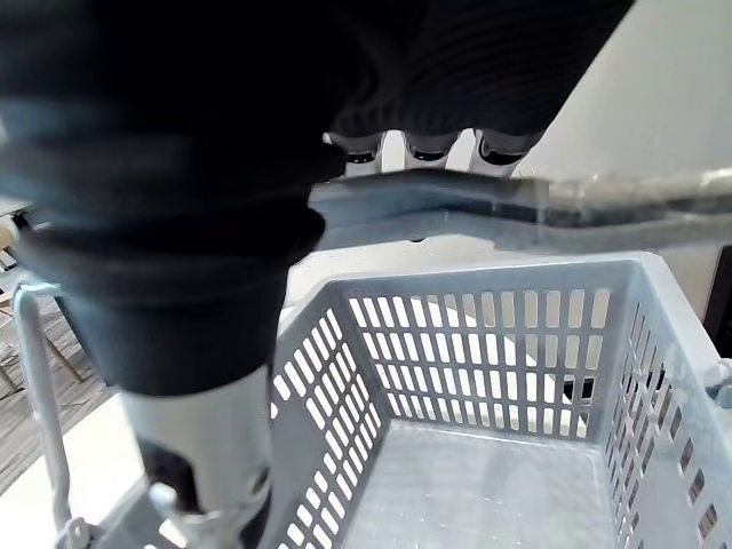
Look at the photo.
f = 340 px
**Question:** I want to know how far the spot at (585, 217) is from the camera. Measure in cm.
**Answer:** The camera is 7.7 cm from the spot at (585, 217).

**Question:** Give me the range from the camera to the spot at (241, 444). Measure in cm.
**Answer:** Close to 7.0 cm.

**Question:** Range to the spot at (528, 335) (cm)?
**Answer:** The camera is 27.5 cm from the spot at (528, 335).

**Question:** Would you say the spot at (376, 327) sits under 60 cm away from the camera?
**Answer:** Yes.

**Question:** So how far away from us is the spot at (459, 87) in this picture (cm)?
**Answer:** The camera is 6.7 cm from the spot at (459, 87).

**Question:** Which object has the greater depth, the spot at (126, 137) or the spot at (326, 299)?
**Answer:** Probably the spot at (326, 299).

